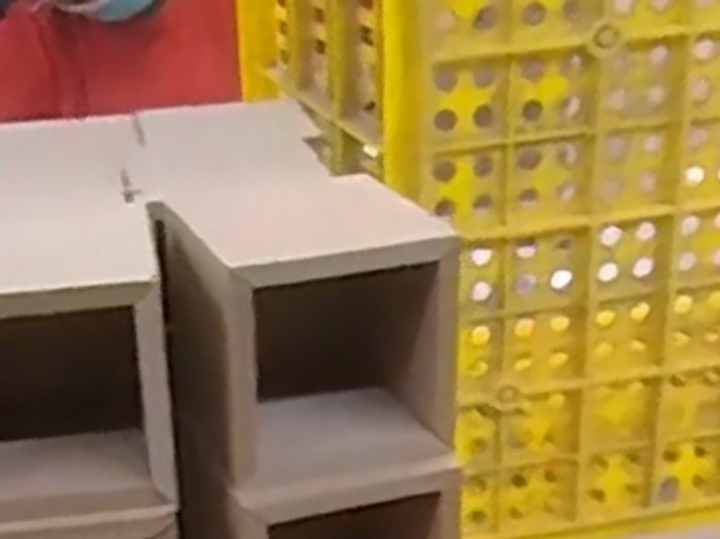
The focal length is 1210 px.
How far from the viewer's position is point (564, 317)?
0.668 metres

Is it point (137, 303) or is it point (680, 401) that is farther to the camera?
point (680, 401)

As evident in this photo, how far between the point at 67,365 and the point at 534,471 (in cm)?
41.6

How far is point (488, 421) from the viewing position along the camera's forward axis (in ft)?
2.235

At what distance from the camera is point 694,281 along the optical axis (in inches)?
27.17

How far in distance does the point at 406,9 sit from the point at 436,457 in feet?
1.032

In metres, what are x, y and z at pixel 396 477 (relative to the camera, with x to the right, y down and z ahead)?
(0.009, 0.054, 0.315)

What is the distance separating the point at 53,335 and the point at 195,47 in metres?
1.026

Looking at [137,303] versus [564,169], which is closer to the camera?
[137,303]

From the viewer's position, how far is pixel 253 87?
0.858 metres

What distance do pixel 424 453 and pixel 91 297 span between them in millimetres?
100

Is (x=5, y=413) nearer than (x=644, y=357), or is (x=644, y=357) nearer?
(x=5, y=413)

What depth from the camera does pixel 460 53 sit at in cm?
60.3

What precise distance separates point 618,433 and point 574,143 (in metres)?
0.177

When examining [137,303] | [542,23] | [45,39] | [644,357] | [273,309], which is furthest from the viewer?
[45,39]

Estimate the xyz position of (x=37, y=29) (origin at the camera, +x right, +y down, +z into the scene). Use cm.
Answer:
(-34.0, -25.5, 126.5)

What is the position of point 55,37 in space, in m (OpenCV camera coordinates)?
(-0.324, -0.248, 1.278)

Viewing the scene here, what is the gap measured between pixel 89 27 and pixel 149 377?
107.1 centimetres

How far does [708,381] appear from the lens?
0.714 metres

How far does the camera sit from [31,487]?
299 mm

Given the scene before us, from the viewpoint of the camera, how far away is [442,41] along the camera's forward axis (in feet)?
1.960

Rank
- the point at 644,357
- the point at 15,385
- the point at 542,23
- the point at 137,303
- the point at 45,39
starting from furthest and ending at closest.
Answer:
1. the point at 45,39
2. the point at 644,357
3. the point at 542,23
4. the point at 15,385
5. the point at 137,303

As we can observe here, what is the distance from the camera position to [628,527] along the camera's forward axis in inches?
28.25
